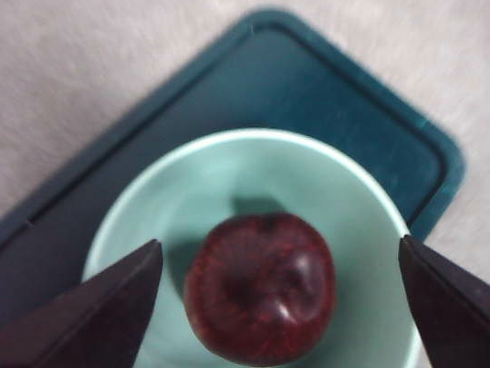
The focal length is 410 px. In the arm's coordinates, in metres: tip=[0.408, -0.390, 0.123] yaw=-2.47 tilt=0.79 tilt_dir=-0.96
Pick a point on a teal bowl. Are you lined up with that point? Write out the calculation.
Teal bowl: pixel (349, 185)
Going straight down, the gripper lands at: (280, 266)
Error right in the image ≈ 0.031 m
Error up in the image ≈ 0.036 m
Image right, in the arm's axes = (cos(yaw), sin(yaw)) = (cos(-2.47), sin(-2.47)) = (-0.783, -0.622)
Image up, in the arm's axes = (-sin(yaw), cos(yaw)) = (0.622, -0.783)
Move = error right × image right + error up × image up = 0.031 × (-0.783, -0.622) + 0.036 × (0.622, -0.783) = (-0.002, -0.047) m
Goal = tip + move = (0.408, -0.390) + (-0.002, -0.047) = (0.406, -0.437) m
Length of the move = √((-0.002)² + (-0.047)²) = 0.047 m
Lined up (within 0.02 m)? 0.047 ≥ 0.02, so no
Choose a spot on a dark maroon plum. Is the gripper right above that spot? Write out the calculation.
Dark maroon plum: pixel (260, 288)
Going straight down, the gripper lands at: (280, 266)
Error right in the image ≈ -0.007 m
Error up in the image ≈ -0.007 m
Image right, in the arm's axes = (cos(yaw), sin(yaw)) = (cos(-2.47), sin(-2.47)) = (-0.783, -0.622)
Image up, in the arm's axes = (-sin(yaw), cos(yaw)) = (0.622, -0.783)
Move = error right × image right + error up × image up = -0.007 × (-0.783, -0.622) + (-0.007) × (0.622, -0.783) = (0.001, 0.010) m
Goal = tip + move = (0.408, -0.390) + (0.001, 0.010) = (0.409, -0.380) m
Length of the move = √(0.001² + 0.010²) = 0.010 m
Lined up (within 0.02 m)? 0.010 < 0.02, so yes
